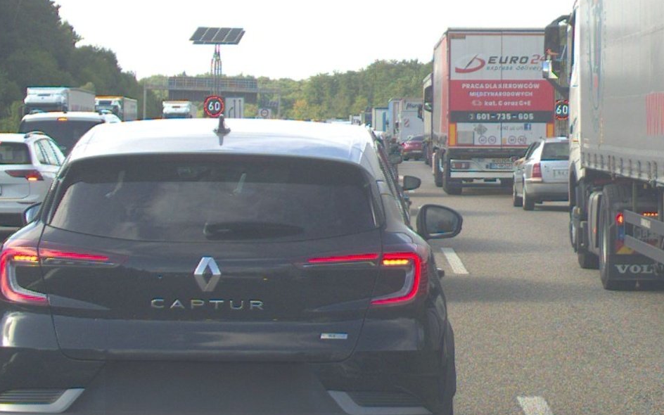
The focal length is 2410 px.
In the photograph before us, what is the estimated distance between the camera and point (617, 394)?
14.0 meters

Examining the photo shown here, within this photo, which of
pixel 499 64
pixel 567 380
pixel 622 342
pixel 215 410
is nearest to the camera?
pixel 215 410

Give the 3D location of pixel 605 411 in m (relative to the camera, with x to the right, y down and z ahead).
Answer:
(1.50, 1.11, 13.16)

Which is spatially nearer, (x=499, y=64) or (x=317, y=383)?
(x=317, y=383)

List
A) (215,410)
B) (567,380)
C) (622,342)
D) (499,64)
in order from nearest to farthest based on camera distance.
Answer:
1. (215,410)
2. (567,380)
3. (622,342)
4. (499,64)

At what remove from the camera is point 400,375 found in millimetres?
8434

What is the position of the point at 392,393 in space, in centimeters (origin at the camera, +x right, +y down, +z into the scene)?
(21, 65, 848)

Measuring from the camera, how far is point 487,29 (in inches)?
2217

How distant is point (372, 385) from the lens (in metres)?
8.38

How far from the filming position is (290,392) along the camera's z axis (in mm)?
8455

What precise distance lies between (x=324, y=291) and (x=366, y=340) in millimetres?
251

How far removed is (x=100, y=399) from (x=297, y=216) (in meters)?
0.95

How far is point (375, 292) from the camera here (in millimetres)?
8427

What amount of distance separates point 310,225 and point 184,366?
68 cm

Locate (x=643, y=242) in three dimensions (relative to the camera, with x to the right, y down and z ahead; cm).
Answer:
(290, 32, 2230)

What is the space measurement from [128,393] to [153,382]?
10cm

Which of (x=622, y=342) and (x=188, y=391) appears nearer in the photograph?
(x=188, y=391)

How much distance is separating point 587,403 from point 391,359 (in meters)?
5.33

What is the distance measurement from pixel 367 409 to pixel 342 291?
416mm

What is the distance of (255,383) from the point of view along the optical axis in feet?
27.7

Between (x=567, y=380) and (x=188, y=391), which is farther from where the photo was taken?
(x=567, y=380)

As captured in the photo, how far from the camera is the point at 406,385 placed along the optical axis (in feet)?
27.5

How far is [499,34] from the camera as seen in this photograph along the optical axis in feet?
185
